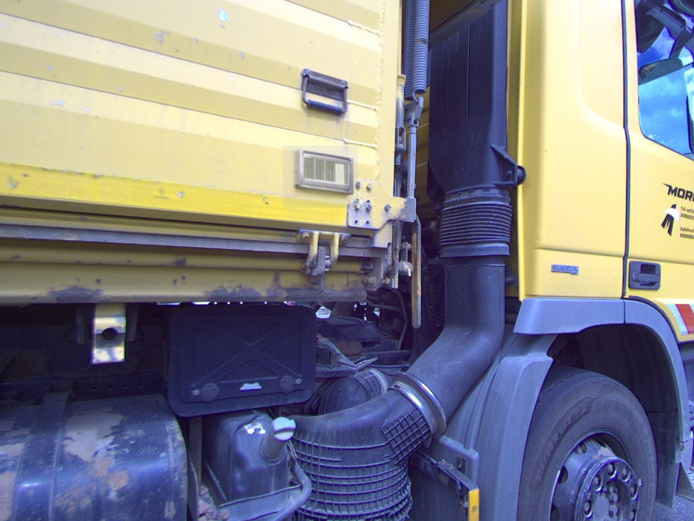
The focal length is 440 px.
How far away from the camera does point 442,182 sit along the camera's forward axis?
6.44ft

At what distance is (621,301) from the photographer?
5.74ft

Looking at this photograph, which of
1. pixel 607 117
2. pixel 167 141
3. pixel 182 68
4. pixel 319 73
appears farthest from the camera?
pixel 607 117

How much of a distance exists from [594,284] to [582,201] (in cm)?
39

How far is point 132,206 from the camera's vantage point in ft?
4.05

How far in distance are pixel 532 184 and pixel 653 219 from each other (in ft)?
2.42

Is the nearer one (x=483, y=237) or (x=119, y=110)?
(x=119, y=110)

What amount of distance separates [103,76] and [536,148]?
1.32 metres

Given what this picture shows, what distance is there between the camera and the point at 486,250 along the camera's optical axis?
61.9 inches

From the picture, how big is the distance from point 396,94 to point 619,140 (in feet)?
3.42

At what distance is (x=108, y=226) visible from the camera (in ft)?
4.01

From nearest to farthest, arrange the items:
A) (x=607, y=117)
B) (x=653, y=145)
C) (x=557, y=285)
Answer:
(x=557, y=285) → (x=607, y=117) → (x=653, y=145)

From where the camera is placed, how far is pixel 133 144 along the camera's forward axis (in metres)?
1.25

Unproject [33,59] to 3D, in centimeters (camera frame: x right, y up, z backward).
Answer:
(-75, 46, -111)

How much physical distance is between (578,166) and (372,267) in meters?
1.38

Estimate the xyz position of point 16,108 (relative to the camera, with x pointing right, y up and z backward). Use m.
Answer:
(-0.77, 0.34, -1.07)

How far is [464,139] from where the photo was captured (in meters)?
1.73

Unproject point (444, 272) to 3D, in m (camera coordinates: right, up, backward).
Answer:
(0.41, -0.05, -1.84)

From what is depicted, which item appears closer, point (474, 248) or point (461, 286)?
point (474, 248)

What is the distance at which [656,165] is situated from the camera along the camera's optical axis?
196 cm

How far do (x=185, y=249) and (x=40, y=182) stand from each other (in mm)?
364

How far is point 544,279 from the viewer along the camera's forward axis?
157 centimetres

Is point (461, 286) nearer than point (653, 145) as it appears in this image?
Yes
